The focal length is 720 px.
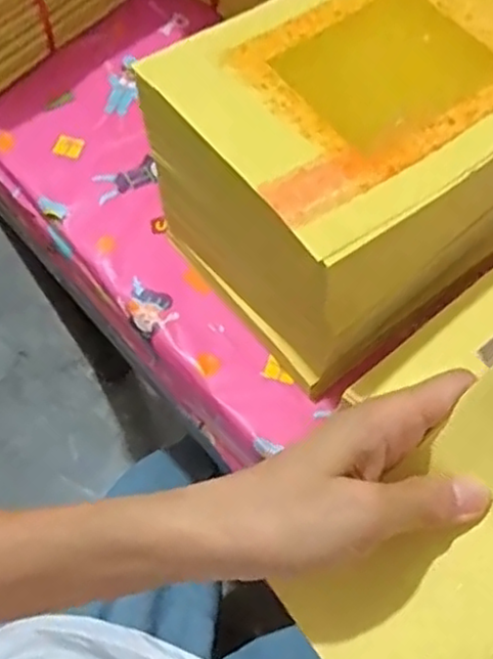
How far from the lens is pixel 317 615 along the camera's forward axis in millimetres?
285

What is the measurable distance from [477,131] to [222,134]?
0.445 ft

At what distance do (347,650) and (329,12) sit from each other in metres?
0.349

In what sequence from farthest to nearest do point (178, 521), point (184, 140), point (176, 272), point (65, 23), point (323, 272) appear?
point (65, 23), point (176, 272), point (184, 140), point (323, 272), point (178, 521)

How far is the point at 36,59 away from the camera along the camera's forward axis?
0.599 meters

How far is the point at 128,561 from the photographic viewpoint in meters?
0.275

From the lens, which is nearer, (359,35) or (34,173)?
(359,35)

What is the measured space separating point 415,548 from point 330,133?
0.225m

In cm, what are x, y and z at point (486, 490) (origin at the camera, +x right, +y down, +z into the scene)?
(9.4, 6.4, 27.8)

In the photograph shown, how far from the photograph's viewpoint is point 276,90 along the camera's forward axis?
41.1 cm

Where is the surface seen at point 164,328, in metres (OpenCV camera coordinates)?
(-0.056, 0.001, 0.493)

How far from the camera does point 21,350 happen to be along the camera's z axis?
1.313 m

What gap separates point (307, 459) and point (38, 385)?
1.115 m

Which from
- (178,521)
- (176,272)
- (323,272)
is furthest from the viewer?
(176,272)

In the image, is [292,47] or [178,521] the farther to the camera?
[292,47]

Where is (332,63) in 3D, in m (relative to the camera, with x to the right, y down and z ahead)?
(0.048, -0.146, 0.426)

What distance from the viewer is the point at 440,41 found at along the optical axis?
432mm

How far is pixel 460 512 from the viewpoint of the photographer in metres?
0.274

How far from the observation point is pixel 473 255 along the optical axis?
19.17 inches

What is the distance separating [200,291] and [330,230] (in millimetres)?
170

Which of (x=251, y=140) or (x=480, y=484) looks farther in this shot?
(x=251, y=140)

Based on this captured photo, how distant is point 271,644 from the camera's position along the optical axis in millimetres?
578

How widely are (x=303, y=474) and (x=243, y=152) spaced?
186mm
